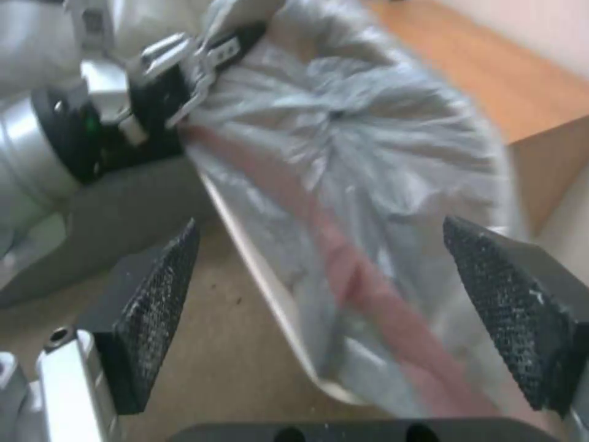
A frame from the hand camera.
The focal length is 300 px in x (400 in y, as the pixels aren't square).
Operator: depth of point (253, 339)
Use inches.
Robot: Around 26.9 inches
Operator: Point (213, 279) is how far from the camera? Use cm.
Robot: Around 76.1 centimetres
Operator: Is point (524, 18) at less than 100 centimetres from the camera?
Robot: Yes
